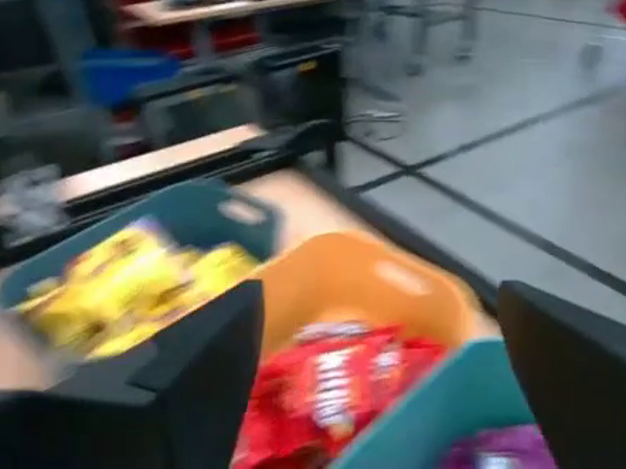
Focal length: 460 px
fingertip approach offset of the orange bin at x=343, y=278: 24.3cm
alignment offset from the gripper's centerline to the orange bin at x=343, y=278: left 1.0cm; down 12.5cm
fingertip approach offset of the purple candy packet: 10.4cm
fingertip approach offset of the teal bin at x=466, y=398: 12.4cm
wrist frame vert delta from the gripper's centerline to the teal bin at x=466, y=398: down 14.2cm
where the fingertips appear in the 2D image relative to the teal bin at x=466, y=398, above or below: above
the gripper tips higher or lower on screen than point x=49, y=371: higher
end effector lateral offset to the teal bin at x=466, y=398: right 6.4cm
